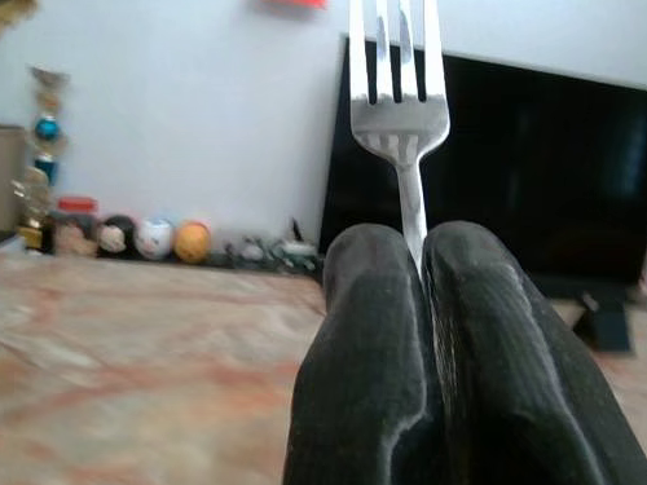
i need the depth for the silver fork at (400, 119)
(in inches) approximately 5 in
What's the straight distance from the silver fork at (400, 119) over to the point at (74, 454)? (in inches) approximately 16 in
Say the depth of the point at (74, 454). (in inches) approximately 16 in
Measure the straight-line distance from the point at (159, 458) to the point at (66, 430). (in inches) approximately 3 in
